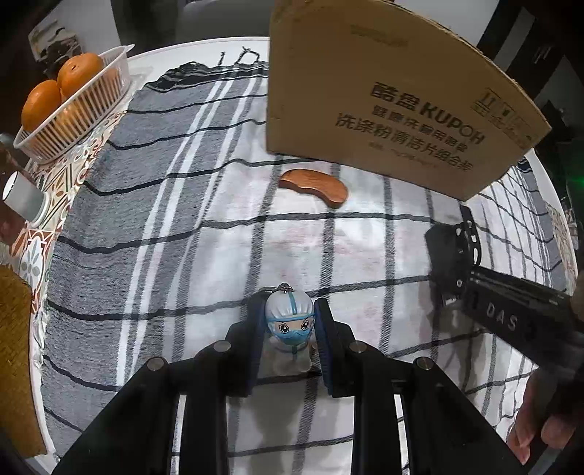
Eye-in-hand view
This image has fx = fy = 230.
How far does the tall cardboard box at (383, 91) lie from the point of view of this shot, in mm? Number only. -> 108
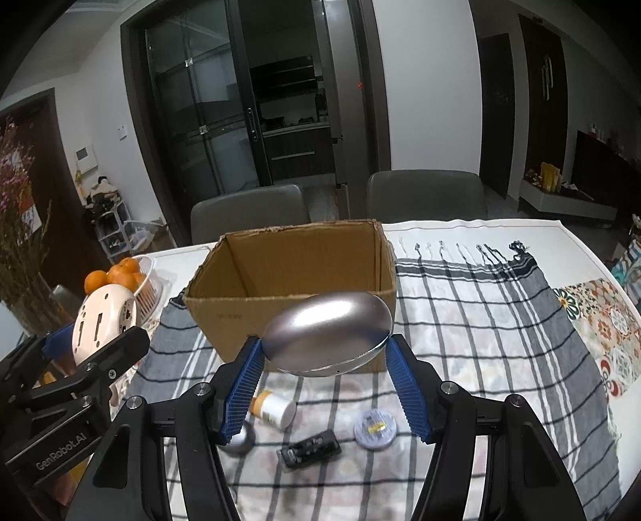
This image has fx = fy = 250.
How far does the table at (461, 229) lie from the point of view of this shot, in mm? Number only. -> 554
